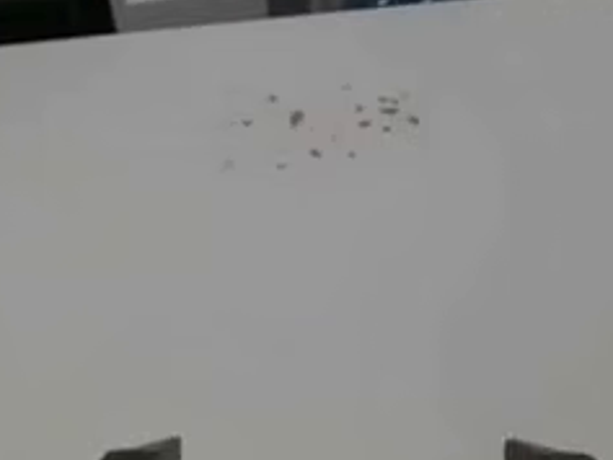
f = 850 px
From where the picture was taken, the surface at <518, 332> is about 13.7 in away.
From where the picture was taken, the surface at <223, 257> is about 15.9 in away.
From where the picture was taken, the surface at <347, 430> is about 12.4 in away.
From where the picture was taken, the surface at <482, 282> is about 14.8 in away.
